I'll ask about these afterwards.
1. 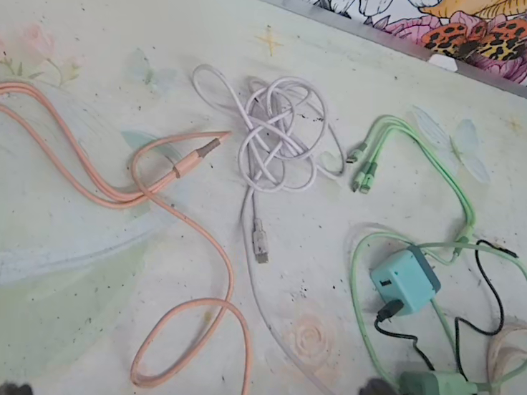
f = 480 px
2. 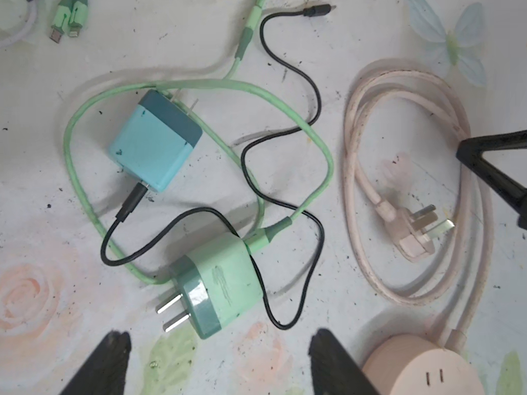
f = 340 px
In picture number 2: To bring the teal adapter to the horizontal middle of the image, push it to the right.
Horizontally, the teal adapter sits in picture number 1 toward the right.
